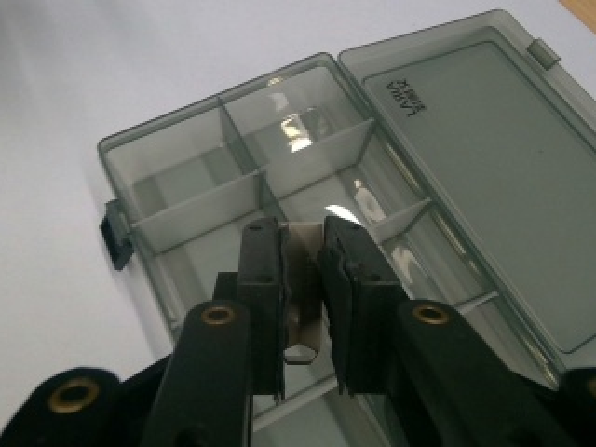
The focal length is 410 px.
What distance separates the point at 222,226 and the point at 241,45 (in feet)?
0.431

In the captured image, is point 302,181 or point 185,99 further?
point 185,99

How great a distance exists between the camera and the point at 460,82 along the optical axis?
26.7cm

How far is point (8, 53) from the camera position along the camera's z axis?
0.256m

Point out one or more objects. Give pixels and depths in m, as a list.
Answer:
- lid [509,168]: 0.245 m

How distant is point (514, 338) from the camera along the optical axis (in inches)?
6.89

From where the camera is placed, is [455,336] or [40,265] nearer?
[455,336]

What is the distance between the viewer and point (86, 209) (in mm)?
219

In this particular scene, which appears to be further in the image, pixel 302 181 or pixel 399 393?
pixel 302 181

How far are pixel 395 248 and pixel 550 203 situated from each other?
94mm

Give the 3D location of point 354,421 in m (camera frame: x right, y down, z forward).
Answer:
(0.026, 0.091, 0.188)

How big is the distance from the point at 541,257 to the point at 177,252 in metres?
0.194

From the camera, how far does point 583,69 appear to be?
277mm

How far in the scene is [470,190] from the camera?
23.7cm

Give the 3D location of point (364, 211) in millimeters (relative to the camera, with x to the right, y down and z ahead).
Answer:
(36, -7, 229)

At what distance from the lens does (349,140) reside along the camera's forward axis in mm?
208

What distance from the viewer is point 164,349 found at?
195mm

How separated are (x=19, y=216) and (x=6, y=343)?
0.226 ft
